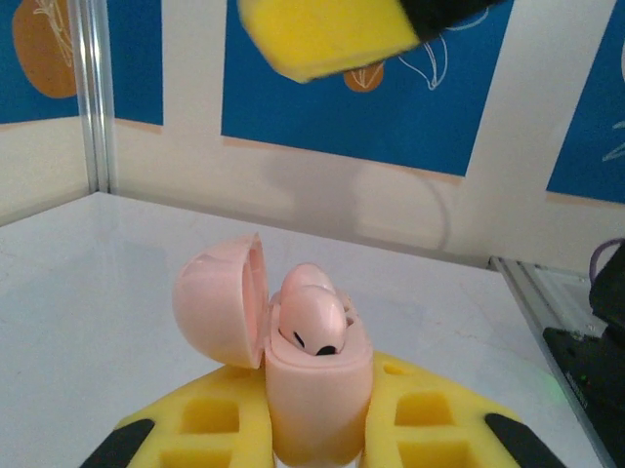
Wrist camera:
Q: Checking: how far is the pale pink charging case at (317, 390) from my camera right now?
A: Maybe 6 cm.
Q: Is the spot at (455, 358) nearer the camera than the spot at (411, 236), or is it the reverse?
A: The spot at (455, 358) is closest.
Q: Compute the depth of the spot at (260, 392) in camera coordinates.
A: Close to 7 cm.
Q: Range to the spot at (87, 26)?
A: Roughly 63 cm.
